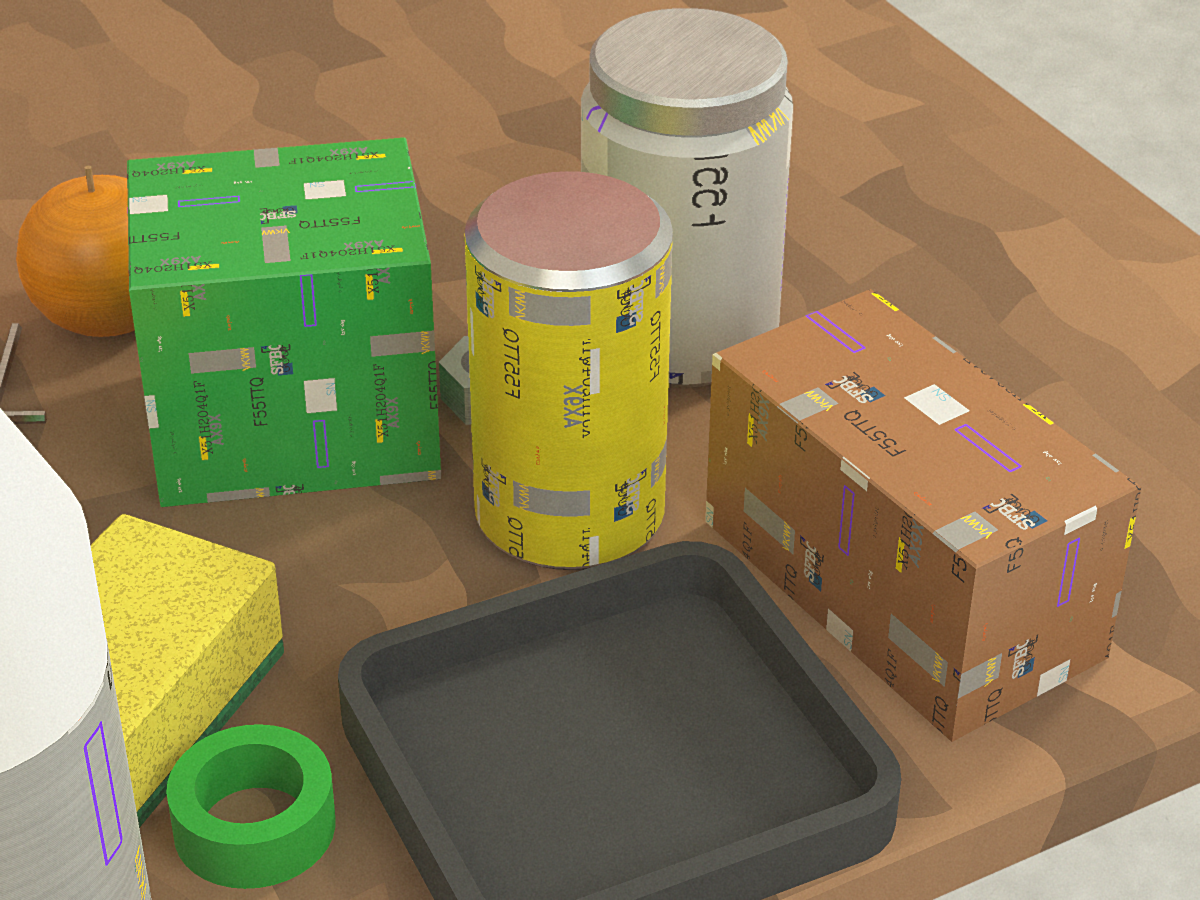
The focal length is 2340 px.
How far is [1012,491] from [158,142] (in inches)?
18.06

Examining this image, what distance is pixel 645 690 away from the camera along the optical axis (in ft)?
2.441

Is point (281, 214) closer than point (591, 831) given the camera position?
No

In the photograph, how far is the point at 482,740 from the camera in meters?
0.726

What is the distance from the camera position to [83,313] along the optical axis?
2.852 ft

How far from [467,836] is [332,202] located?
23.2 cm

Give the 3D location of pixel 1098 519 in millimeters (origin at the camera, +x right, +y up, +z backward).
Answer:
(151, -21, -711)

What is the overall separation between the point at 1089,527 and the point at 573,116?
0.396m

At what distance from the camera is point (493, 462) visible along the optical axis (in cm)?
77.4

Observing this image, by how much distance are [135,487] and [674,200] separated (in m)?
0.215

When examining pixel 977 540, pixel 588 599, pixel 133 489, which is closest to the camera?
pixel 977 540

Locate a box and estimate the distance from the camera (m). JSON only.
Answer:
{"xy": [917, 509], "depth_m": 0.705}

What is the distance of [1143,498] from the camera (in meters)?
0.825

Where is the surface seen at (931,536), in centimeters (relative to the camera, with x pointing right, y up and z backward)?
(9.9, -2.6, -69.9)

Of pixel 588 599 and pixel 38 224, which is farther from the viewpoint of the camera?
pixel 38 224

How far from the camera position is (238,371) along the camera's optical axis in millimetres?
787

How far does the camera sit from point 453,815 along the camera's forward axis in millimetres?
702

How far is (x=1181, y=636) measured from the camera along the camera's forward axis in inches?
30.29
